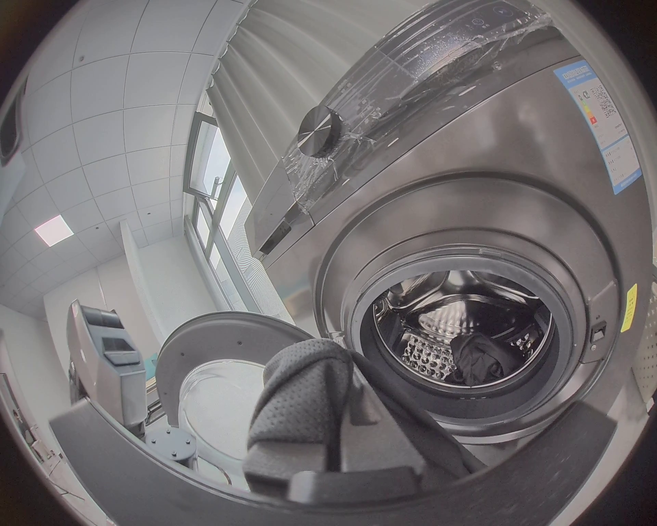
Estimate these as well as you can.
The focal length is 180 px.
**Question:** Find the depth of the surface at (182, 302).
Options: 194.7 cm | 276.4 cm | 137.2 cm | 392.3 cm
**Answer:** 276.4 cm

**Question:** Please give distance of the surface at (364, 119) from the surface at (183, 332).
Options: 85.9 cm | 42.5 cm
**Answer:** 42.5 cm

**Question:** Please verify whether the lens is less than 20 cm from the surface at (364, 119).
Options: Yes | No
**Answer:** Yes

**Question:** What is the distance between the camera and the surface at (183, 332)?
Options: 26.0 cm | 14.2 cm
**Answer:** 26.0 cm

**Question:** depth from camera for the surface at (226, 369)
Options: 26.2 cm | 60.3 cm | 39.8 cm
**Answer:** 26.2 cm

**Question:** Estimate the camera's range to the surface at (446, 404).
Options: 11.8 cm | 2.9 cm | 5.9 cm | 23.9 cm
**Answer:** 23.9 cm

